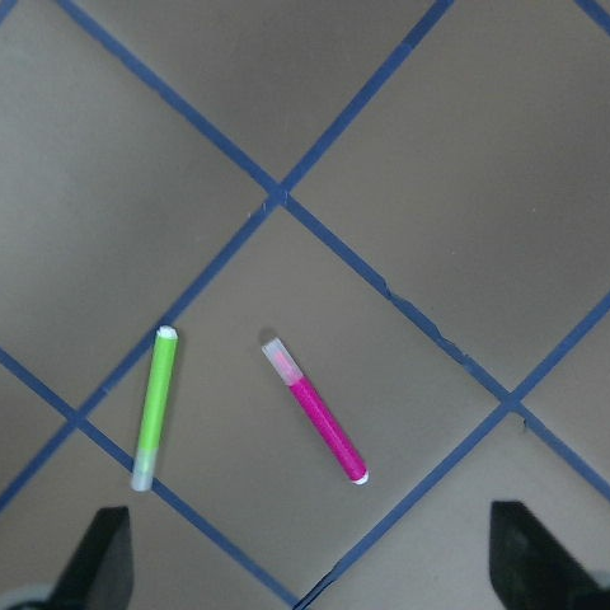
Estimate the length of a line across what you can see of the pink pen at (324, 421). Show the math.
True size ≈ 13.2 cm
Edge pixels: (270, 342), (365, 482)
Size in pixels = √((365 − 270)² + (482 − 342)²) = 169 px
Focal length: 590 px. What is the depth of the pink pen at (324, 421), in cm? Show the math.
Distance = focal length × true size / size in pixels = 590 × 13.2 / 169 = 46.1 cm
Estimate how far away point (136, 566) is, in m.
0.486
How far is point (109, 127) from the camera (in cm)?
43.6
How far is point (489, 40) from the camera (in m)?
0.415
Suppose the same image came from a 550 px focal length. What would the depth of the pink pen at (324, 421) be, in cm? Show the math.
Distance = focal length × true size / size in pixels = 550 × 13.2 / 169 = 43.0 cm
